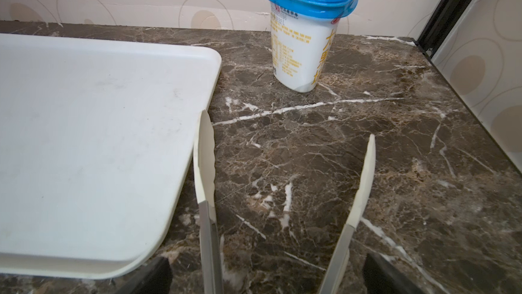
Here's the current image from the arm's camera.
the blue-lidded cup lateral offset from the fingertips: Right 4 cm.
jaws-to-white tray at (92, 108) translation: Left 20 cm, up 3 cm, forward 16 cm.
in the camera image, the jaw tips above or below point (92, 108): Below.
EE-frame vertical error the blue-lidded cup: Up 12 cm.
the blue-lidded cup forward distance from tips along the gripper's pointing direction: 15 cm.
